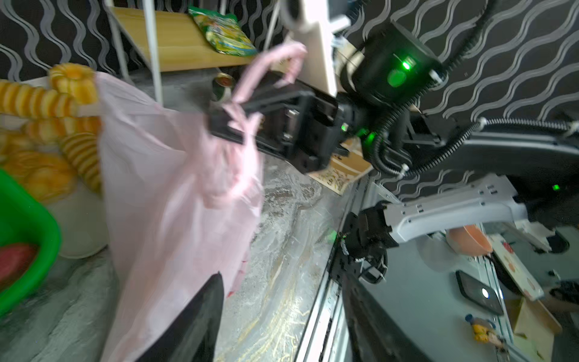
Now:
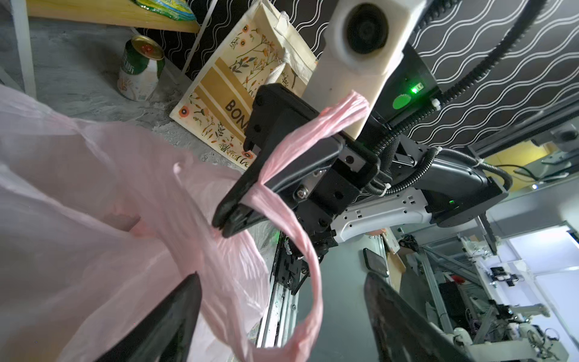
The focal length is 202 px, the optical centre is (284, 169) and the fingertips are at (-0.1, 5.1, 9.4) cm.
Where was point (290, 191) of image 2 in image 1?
[274, 134]
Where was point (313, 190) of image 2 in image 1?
[298, 138]
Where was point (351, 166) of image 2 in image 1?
[326, 113]
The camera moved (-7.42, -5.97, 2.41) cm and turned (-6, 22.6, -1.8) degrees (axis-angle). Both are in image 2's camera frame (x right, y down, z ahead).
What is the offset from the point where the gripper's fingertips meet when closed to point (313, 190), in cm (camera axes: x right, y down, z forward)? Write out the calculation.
Same point in image 1: (298, 138)
Lens distortion: small
Without the rotation = (298, 138) rotated by (6, -22.6, 1.8) degrees = (217, 113)
Shift in x = 217 − 313 = -96 px
Pixels from centre = 217 − 284 = -67 px
Depth = (focal length × move right − pixels from centre × move ahead) ÷ shift = (202 × (-7.42) − (-67) × 2.41) ÷ (-96) = (-1498.84 − (-161.47)) ÷ (-96) = -1337.37 ÷ (-96) = 13.9 cm
Right of the camera ≈ 2.0 cm
Down from the camera ≈ 1.3 cm
Offset = (right, down, depth) − fingertips = (2.0, 1.3, 13.9) − (-0.1, 5.1, 9.4) = (2.1, -3.8, 4.5) cm
Between the fingers? no
